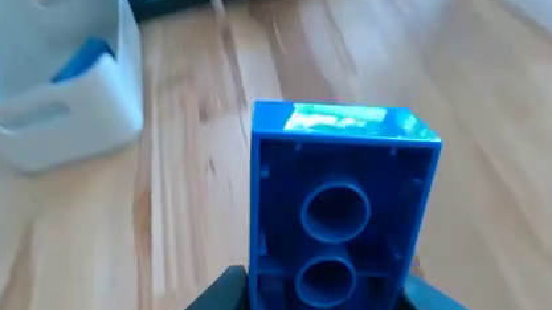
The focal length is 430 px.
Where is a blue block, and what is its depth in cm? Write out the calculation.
Pixel: (344, 156)
Opposite edges: (251, 249), (413, 252)
Apparent span = √((413 - 251)² + (252 - 249)²) = 162 px
Real span ≈ 3.1 cm
Depth = focal length × real span / apparent span = 430 × 3.1 / 162 = 8.2 cm
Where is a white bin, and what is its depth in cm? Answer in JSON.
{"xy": [50, 122], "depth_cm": 32.9}
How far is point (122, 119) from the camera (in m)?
0.352
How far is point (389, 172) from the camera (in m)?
0.077
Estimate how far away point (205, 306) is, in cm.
8.0
